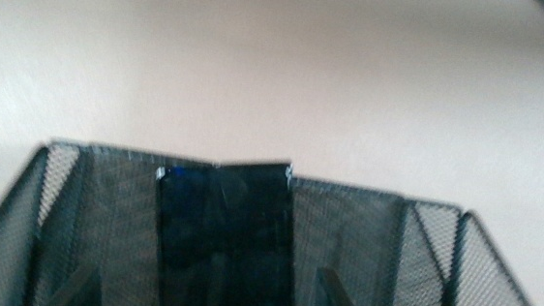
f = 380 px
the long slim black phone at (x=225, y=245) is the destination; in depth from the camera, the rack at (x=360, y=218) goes closer
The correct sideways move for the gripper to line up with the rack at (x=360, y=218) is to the right.
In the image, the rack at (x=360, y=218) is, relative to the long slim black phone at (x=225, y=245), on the right.
